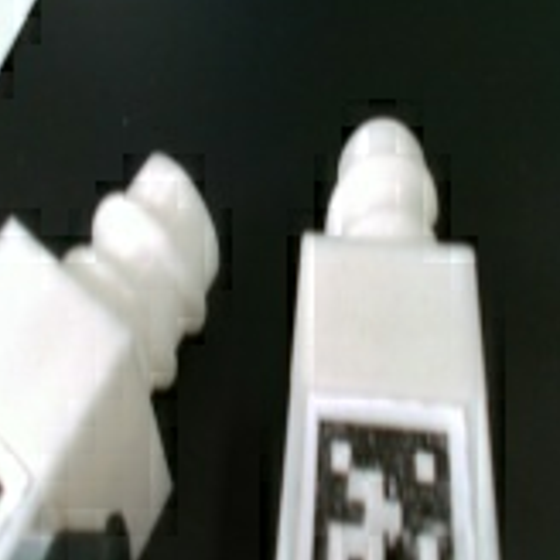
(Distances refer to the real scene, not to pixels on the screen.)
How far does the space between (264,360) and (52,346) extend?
0.158 feet

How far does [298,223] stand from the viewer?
0.142 m

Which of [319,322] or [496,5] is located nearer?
[319,322]

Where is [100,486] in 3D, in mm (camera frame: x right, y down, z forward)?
(-30, 19, 93)

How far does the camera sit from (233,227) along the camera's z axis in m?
0.143

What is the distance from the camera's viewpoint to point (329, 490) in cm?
8.0

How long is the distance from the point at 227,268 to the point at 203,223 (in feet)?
0.075

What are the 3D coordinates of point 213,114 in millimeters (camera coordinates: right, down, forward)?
(-19, -27, 161)

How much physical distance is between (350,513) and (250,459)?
42mm

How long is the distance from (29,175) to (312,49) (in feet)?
0.277

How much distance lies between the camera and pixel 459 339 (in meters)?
0.088

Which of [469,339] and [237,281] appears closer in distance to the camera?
[469,339]

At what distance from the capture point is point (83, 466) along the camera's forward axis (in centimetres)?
8.8

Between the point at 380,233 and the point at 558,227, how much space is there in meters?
0.063

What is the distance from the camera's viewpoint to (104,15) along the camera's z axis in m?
0.183

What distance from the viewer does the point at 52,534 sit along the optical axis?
0.086m

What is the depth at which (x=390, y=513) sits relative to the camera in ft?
0.255

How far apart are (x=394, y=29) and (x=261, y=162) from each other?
0.054m

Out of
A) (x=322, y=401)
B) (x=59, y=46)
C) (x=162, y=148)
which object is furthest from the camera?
(x=59, y=46)

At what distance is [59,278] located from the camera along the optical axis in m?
0.097

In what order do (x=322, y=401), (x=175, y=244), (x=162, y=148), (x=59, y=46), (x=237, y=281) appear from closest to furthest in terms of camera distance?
(x=322, y=401) → (x=175, y=244) → (x=237, y=281) → (x=162, y=148) → (x=59, y=46)

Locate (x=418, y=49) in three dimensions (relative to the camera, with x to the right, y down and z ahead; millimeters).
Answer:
(43, -41, 167)

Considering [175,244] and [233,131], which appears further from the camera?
[233,131]
